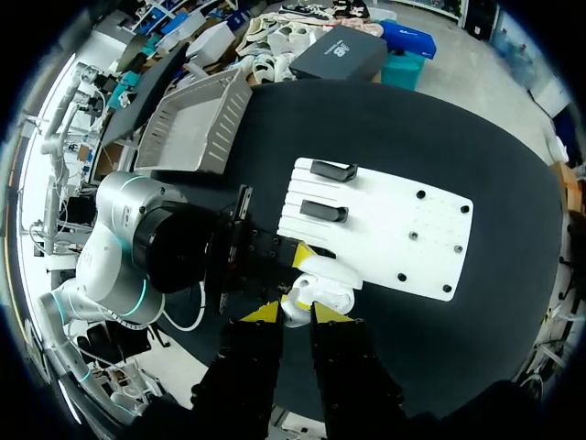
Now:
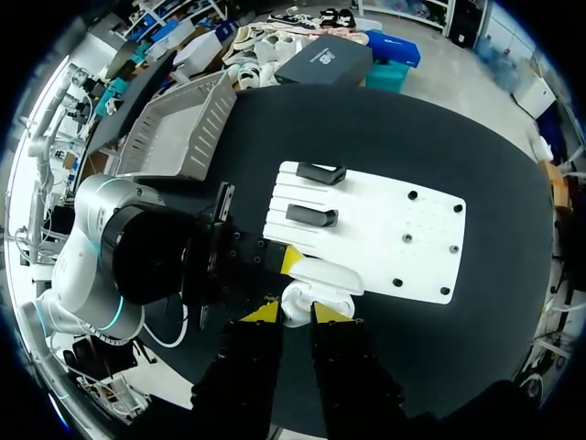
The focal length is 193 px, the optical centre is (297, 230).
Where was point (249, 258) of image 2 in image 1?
[265, 252]
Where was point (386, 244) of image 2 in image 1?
[393, 240]
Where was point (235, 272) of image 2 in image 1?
[253, 264]
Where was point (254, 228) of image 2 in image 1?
[270, 224]
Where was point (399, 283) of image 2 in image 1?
[403, 278]
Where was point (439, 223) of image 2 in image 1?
[446, 222]
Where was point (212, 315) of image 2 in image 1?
[231, 302]
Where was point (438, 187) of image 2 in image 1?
[446, 187]
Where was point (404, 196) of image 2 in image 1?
[412, 195]
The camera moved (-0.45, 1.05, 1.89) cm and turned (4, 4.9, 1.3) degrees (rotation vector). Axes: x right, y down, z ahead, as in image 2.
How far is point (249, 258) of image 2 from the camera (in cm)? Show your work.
Match in image 1: (265, 252)
Lens distortion: small
With the camera's turn undone = (265, 252) rotated by (-4, -4.9, -1.3) degrees = (248, 267)
Parallax in y = 267 − 258 = 9 px, too small to triangulate
Depth ≈ 13.9 cm
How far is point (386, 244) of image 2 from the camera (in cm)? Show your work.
Match in image 1: (393, 240)
Lens distortion: too large to triangulate
Depth ≈ 23.7 cm
